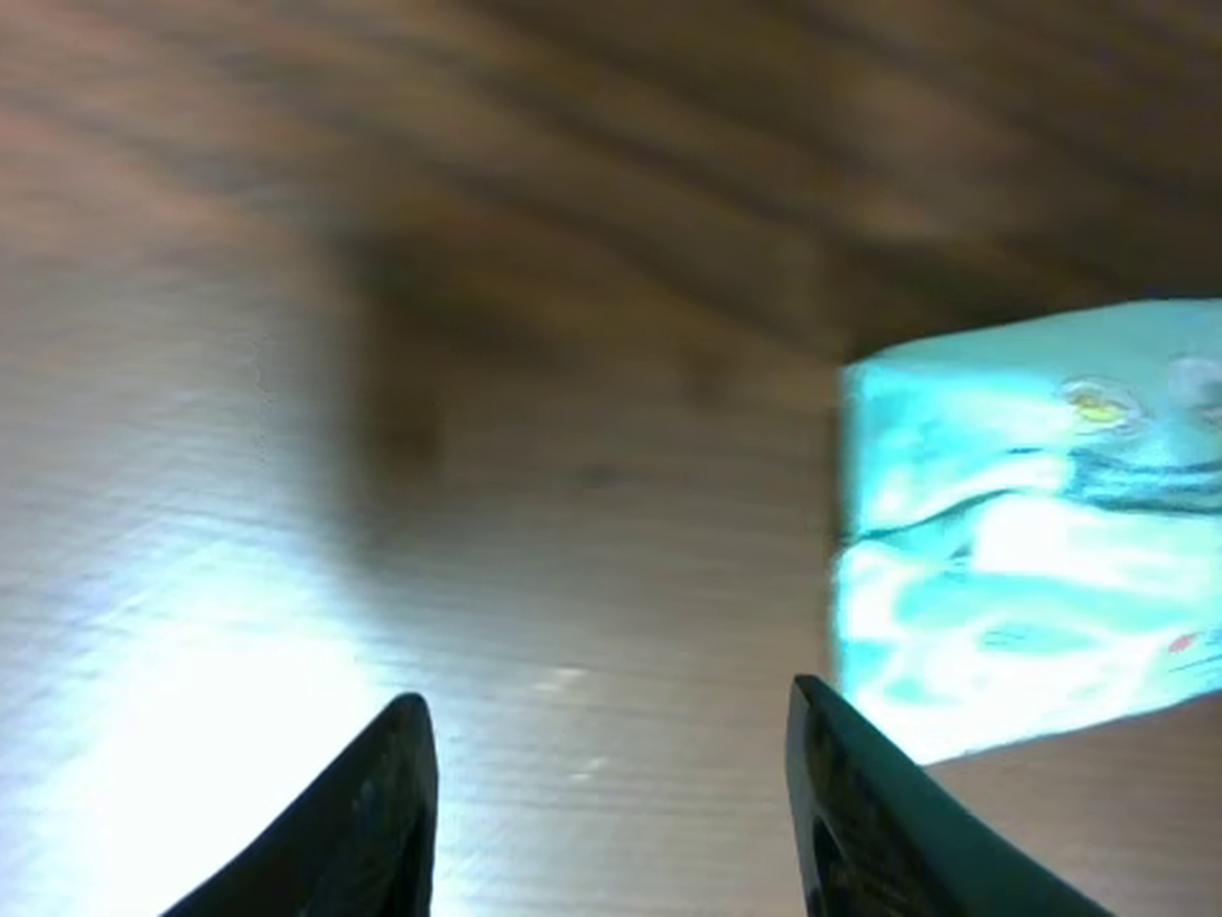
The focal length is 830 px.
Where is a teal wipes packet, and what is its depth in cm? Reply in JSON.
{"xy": [1126, 467], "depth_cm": 12.8}
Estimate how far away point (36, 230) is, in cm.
11.4
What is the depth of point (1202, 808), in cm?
17.6
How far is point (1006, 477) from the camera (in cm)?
13.1
